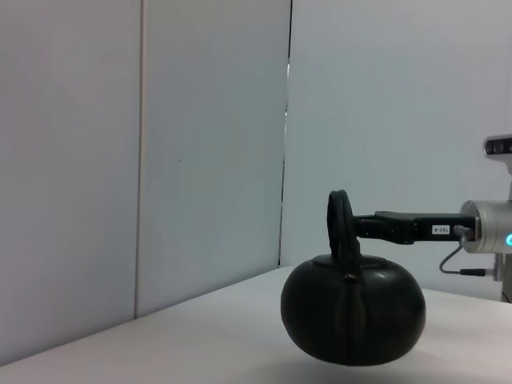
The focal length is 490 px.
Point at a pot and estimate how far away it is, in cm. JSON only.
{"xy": [353, 311], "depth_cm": 40.4}
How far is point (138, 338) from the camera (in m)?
0.579
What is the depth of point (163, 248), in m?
0.684
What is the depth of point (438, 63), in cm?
83.2
